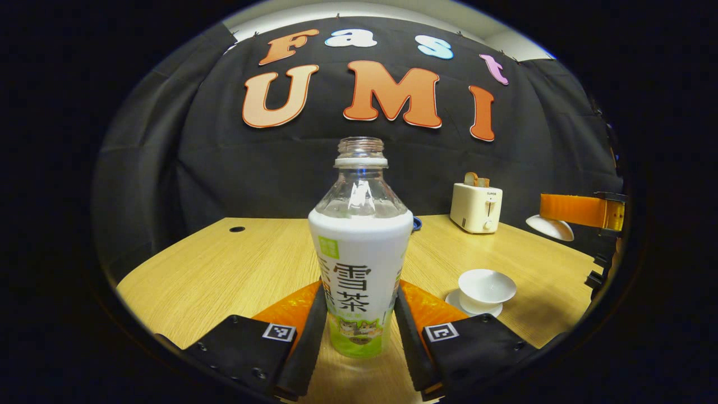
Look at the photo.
For this image, determine the depth of the wooden table near [225, 264]. Measure in mm. Answer in JSON.
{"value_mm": 277}
need distance pixel [284, 288] to the wooden table near [225, 264]
Measure in mm. Answer in JSON.
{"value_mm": 160}
Which of pixel [419, 145] and pixel [343, 286] is the camera farther from? Answer in JSON.
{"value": "pixel [419, 145]"}
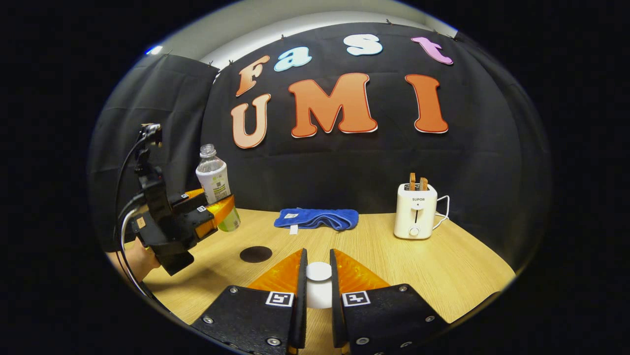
For this image, determine the depth of the folded blue cloth near [316, 218]. Measure in mm. Answer in JSON.
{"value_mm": 585}
need distance the cream toaster near [416, 211] to the dark round coaster near [256, 254]
Measure in mm. Answer in JSON.
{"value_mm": 469}
Which of the cream toaster near [416, 211] and pixel [297, 63] is the camera farther from? Answer in JSON.
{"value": "pixel [297, 63]"}
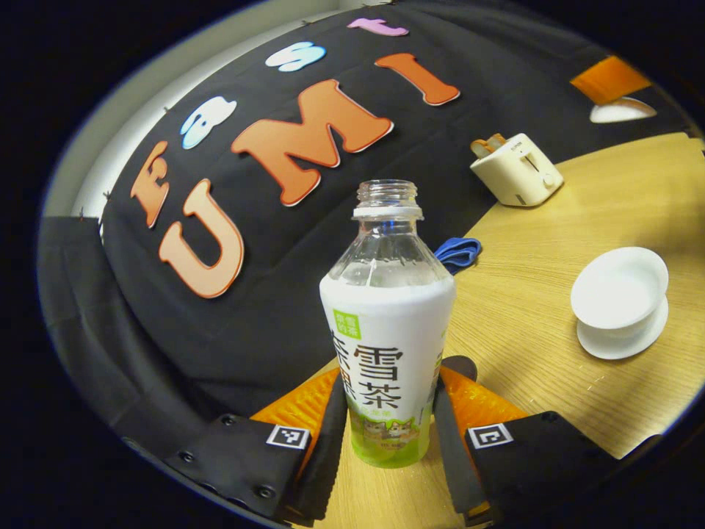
For this image, determine the depth of pixel [324, 220]. Measure in mm. Answer in JSON.
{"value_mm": 548}
need distance pixel [546, 366] to pixel [324, 220]
Measure in mm. Answer in JSON.
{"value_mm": 523}
Which of pixel [454, 189] and pixel [382, 192] is the camera farther from? Answer in JSON.
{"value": "pixel [454, 189]"}
